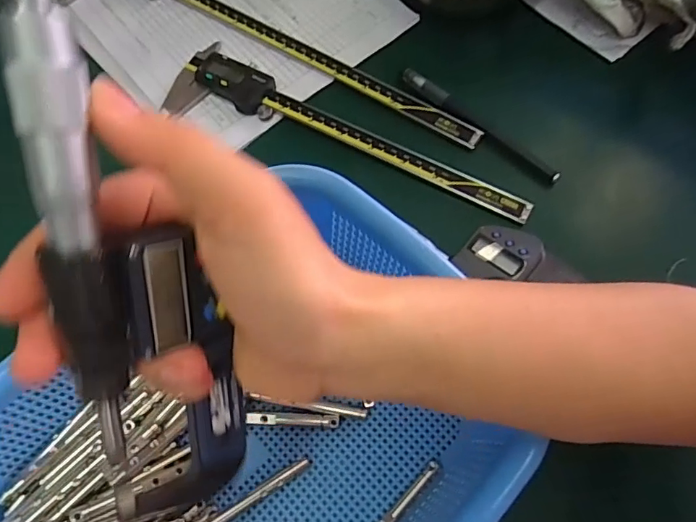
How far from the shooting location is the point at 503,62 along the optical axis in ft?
1.489

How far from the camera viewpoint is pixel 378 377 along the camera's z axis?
17.3 cm

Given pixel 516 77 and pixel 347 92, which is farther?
pixel 516 77

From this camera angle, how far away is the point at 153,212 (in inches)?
6.51

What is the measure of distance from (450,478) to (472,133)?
9.11 inches

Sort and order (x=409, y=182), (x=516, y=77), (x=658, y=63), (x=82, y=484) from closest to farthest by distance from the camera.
1. (x=82, y=484)
2. (x=409, y=182)
3. (x=658, y=63)
4. (x=516, y=77)

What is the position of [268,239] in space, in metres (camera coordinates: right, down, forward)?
(-0.023, -0.006, 0.143)

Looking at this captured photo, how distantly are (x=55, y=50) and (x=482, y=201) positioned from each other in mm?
276

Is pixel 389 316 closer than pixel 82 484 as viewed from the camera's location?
Yes

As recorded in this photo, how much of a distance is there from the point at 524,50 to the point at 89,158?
40.7 cm

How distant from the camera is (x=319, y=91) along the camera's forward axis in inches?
15.57

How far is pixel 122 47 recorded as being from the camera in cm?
41.6

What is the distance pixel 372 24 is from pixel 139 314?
0.343 meters

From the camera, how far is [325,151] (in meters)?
0.386

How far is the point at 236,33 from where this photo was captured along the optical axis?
41.7 centimetres

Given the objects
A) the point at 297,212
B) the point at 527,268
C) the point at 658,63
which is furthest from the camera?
the point at 658,63

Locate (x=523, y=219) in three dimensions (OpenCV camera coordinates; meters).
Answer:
(0.117, -0.027, 0.344)

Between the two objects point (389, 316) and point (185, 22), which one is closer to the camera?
point (389, 316)

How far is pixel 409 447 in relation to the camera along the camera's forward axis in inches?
11.40

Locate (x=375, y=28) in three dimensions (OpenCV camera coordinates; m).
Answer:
(0.021, -0.186, 0.414)

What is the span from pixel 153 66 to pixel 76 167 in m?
0.312

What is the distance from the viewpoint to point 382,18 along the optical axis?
0.417 m

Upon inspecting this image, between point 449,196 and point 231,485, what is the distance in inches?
9.15
